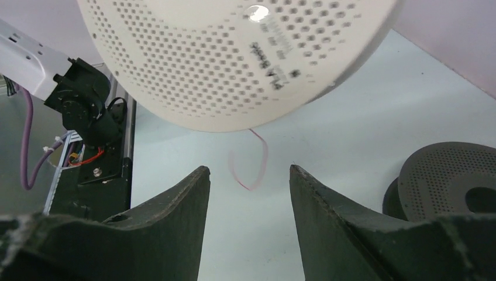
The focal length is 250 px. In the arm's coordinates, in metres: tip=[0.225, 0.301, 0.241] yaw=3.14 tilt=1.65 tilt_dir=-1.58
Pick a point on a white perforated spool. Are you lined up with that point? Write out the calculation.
White perforated spool: pixel (221, 62)
Where the gripper would land if lowered straight down: (259, 280)
Gap right in the image ≈ -0.011 m
Gap up in the image ≈ 0.022 m
Image right, in the arm's axes = (cos(yaw), sin(yaw)) = (cos(3.14), sin(3.14)) = (-1.000, 0.002)
Image up, in the arm's axes = (-sin(yaw), cos(yaw)) = (-0.002, -1.000)
Move = gap right × image right + gap up × image up = -0.011 × (-1.000, 0.002) + 0.022 × (-0.002, -1.000) = (0.011, -0.022) m
Goal = tip + move = (0.225, 0.301) + (0.011, -0.022) = (0.236, 0.279) m
Length of the move = √(0.011² + (-0.022)²) = 0.025 m
Lined up (within 0.02 m)? 0.025 ≥ 0.02, so no
